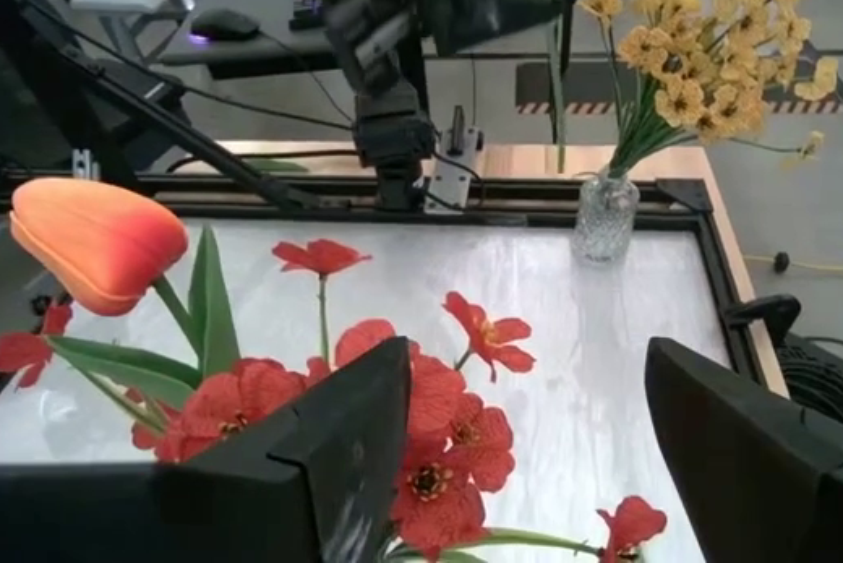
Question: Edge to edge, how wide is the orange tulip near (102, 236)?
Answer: About 4.0 cm

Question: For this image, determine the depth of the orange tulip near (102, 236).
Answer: About 14.4 cm

